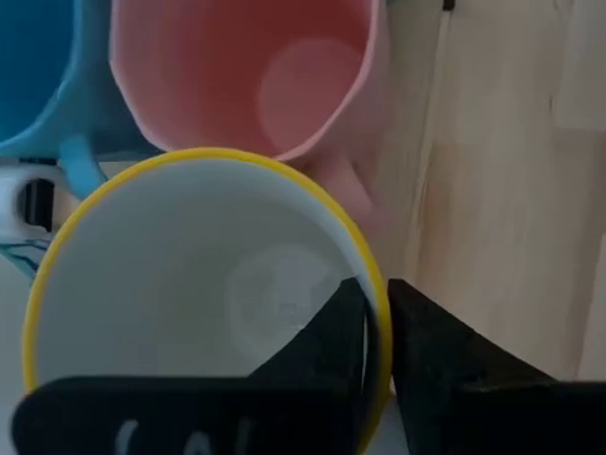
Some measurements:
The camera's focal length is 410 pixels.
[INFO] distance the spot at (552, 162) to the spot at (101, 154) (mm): 313
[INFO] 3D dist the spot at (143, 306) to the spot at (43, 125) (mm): 75
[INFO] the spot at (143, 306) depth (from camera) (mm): 127
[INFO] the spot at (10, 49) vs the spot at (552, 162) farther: spot at (552, 162)
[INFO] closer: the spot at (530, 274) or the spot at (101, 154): spot at (101, 154)
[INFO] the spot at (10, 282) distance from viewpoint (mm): 144
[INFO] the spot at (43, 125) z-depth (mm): 149
